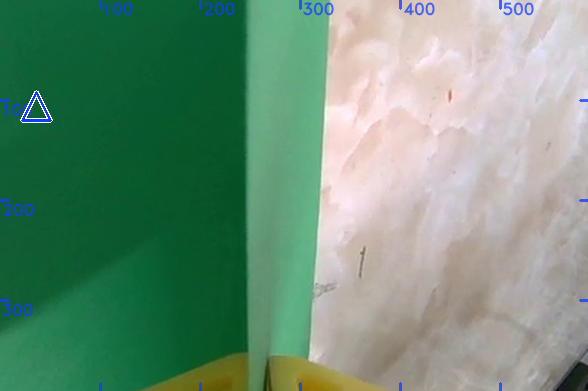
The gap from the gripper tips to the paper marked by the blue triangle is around 0.057 meters.
